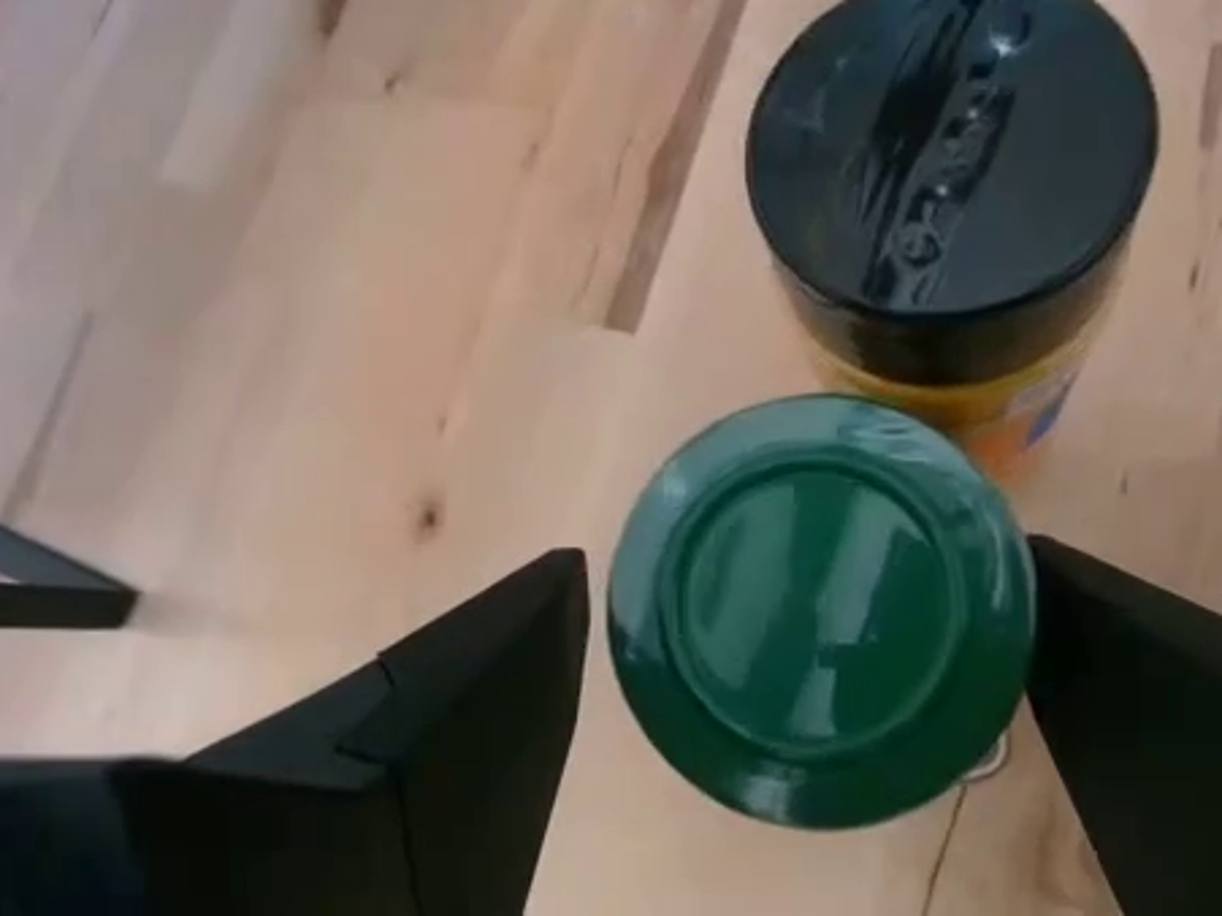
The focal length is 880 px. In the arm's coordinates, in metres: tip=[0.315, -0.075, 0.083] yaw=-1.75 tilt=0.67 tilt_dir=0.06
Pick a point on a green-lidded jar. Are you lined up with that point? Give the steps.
Green-lidded jar: at (822, 608)
Going straight down, the gripper lands at: (795, 590)
Gap right in the image: about 0.005 m
Gap up in the image: about -0.004 m
Image right, in the arm's axes = (cos(yaw), sin(yaw)) = (cos(-1.75), sin(-1.75)) = (-0.178, -0.984)
Image up, in the arm's axes = (-sin(yaw), cos(yaw)) = (0.984, -0.178)
Move = gap right * image right + gap up * image up = 0.005 * (-0.178, -0.984) + (-0.004) * (0.984, -0.178) = (-0.005, -0.004) m
New position = tip + move = (0.315, -0.075) + (-0.005, -0.004) = (0.310, -0.079) m
Length of the move = sqrt((-0.005)^2 + (-0.004)^2) = 0.006 m
Lined up (within 0.02 m)? 0.006 < 0.02, so yes
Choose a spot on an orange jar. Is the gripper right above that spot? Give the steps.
Orange jar: at (952, 199)
Going straight down, the gripper lands at: (795, 590)
Gap right in the image: about 0.021 m
Gap up in the image: about 0.037 m
Image right, in the arm's axes = (cos(yaw), sin(yaw)) = (cos(-1.75), sin(-1.75)) = (-0.178, -0.984)
Image up, in the arm's axes = (-sin(yaw), cos(yaw)) = (0.984, -0.178)
Move = gap right * image right + gap up * image up = 0.021 * (-0.178, -0.984) + 0.037 * (0.984, -0.178) = (0.033, -0.027) m
New position = tip + move = (0.315, -0.075) + (0.033, -0.027) = (0.348, -0.102) m
Length of the move = sqrt(0.033^2 + (-0.027)^2) = 0.043 m
Lined up (within 0.02 m)? 0.043 >= 0.02, so no
